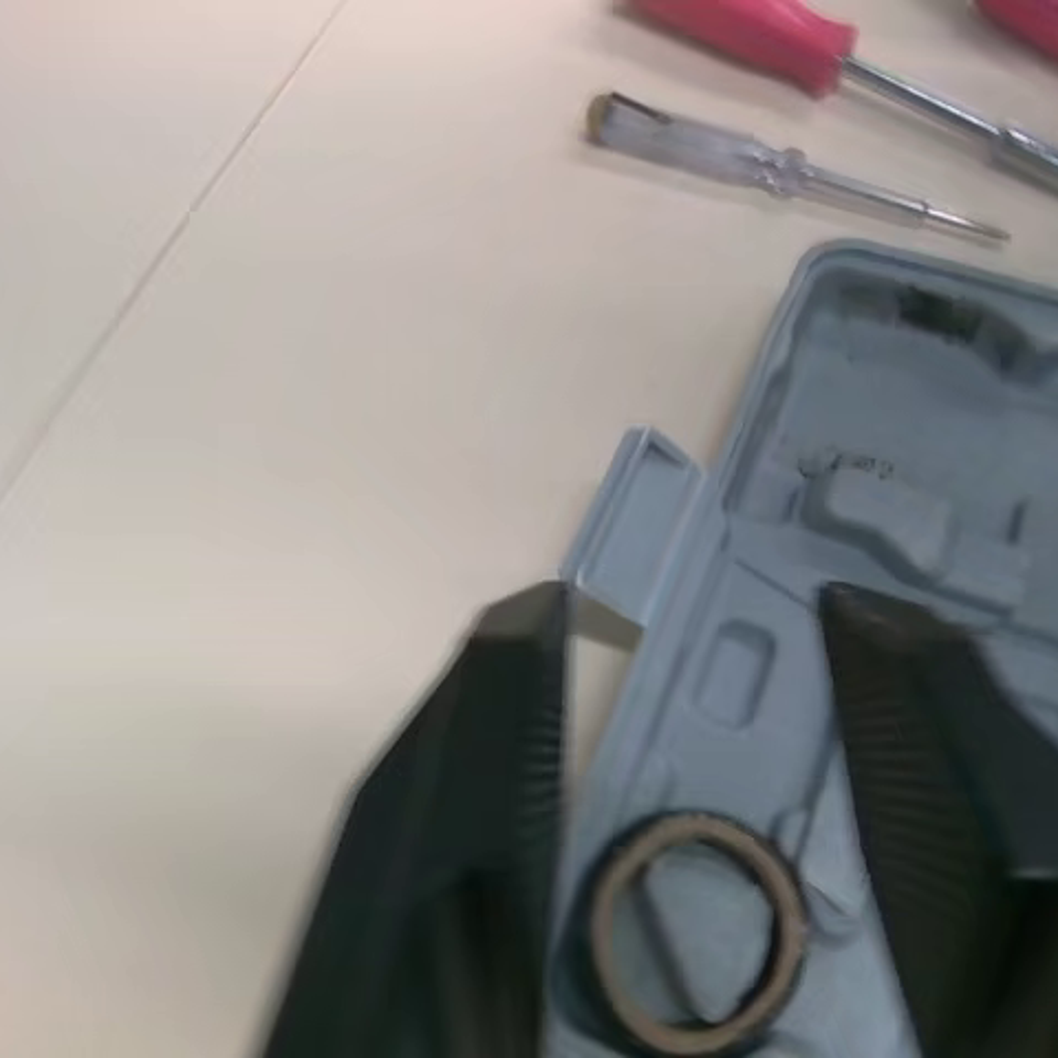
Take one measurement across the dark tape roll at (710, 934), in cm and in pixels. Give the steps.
Actual span ≈ 4.0 cm
Opposite edges: (587, 934), (805, 934)
Span in the image = 805 − 587 = 218 px
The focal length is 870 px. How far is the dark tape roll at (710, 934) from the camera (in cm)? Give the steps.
Distance = focal length × actual span ÷ span in the image = 870 × 4.0 ÷ 218 = 16.0 cm
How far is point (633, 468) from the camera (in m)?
0.184
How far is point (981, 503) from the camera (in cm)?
20.2
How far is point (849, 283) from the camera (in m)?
0.225
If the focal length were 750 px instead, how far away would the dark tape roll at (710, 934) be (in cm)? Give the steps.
Distance = focal length × actual span ÷ span in the image = 750 × 4.0 ÷ 218 = 13.8 cm
